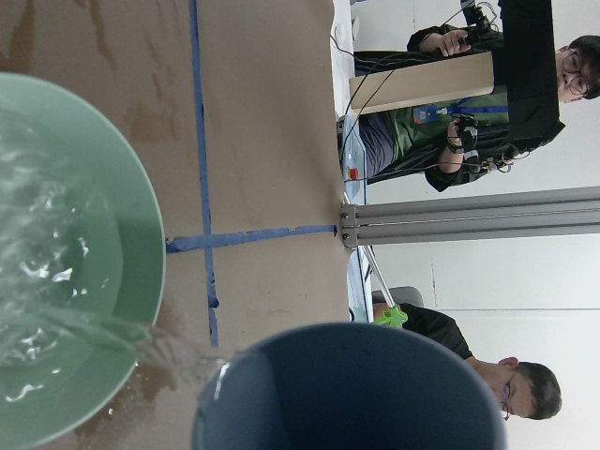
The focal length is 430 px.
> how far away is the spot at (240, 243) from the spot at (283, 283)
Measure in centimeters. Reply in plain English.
My estimate is 9.9cm.
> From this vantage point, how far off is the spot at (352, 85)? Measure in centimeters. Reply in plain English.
Looks like 128.5cm.
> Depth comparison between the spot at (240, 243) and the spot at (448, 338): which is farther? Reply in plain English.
the spot at (448, 338)
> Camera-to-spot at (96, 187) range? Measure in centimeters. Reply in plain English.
Close to 19.3cm.
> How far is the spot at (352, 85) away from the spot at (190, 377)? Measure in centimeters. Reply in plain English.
That's roughly 114.4cm.
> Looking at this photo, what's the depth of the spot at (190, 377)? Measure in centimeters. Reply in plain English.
I'd estimate 28.6cm.
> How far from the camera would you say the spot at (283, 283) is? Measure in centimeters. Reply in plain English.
Somewhere near 44.8cm.
